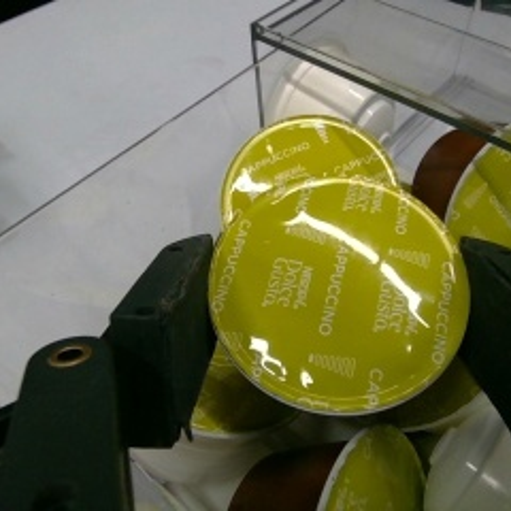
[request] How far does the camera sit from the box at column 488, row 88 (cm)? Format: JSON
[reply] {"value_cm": 15.1}
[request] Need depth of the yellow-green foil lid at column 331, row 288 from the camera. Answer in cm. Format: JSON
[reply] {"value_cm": 8.0}
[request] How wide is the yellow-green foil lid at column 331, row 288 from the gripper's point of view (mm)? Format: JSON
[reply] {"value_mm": 45}
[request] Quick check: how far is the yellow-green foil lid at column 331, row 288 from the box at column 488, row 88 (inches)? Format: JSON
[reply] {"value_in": 4.3}
